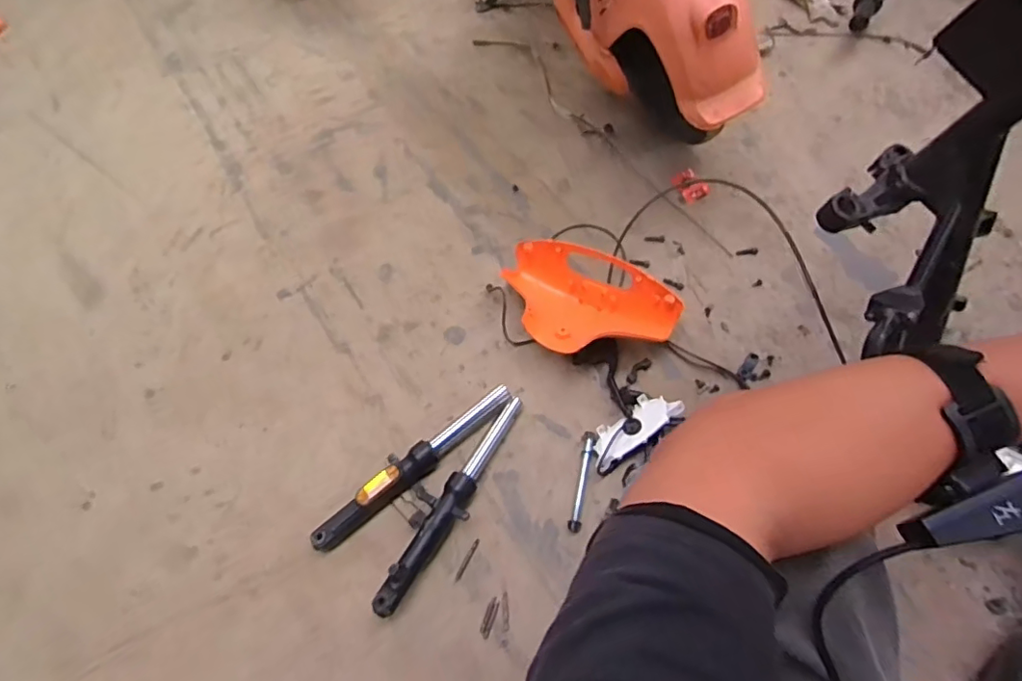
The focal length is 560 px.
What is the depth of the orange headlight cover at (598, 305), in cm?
92.1
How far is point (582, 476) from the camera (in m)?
0.828
